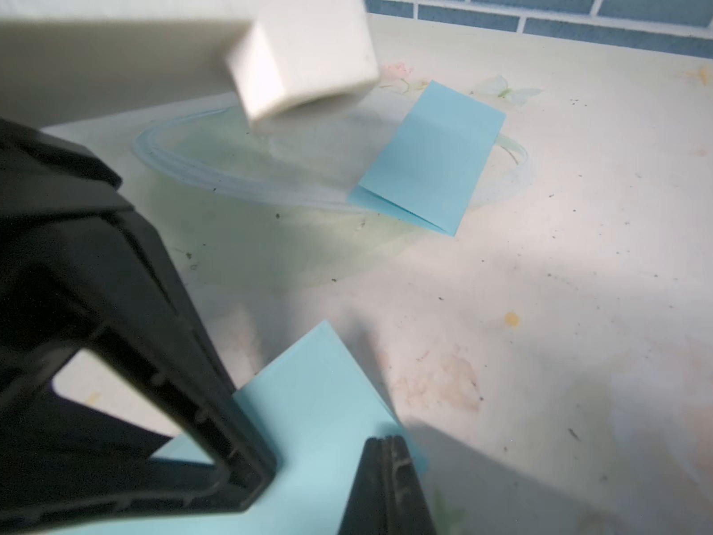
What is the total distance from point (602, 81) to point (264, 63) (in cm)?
28.7

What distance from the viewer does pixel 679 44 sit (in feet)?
0.852

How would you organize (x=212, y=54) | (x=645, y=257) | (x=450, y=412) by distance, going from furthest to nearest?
1. (x=645, y=257)
2. (x=450, y=412)
3. (x=212, y=54)

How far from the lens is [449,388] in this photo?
0.356 ft

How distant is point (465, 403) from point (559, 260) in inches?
3.21

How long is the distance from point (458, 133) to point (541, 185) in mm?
60

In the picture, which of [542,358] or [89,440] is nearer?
[89,440]

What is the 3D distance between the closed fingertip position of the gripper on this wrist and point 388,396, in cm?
1.9

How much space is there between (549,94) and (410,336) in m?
0.221

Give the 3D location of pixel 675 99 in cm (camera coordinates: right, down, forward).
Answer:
(23.2, -11.4, 20.5)

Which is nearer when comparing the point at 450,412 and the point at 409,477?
the point at 409,477

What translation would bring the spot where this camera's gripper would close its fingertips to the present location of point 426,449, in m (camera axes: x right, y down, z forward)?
(0.016, 0.004, 0.005)

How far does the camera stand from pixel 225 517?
0.303 feet

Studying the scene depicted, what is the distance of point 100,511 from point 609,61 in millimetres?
390

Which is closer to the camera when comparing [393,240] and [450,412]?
[450,412]

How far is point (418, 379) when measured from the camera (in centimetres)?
11.2

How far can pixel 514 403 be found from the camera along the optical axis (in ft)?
0.338

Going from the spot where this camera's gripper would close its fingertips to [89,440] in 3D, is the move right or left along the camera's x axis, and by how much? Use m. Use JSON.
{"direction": "left", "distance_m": 0.078}

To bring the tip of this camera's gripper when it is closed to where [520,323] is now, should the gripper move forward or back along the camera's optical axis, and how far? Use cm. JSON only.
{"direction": "forward", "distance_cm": 2.7}

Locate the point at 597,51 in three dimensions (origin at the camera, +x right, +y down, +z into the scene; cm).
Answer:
(21.6, -18.0, 25.9)

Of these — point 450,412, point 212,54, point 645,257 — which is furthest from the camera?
point 645,257

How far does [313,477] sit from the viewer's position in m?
0.094

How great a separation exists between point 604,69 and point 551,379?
10.52 inches

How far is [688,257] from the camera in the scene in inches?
5.09

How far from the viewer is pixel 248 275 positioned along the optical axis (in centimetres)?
15.1

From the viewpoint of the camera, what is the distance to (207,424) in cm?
7.6

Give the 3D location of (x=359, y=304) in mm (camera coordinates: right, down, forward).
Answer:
(2, 16, 135)
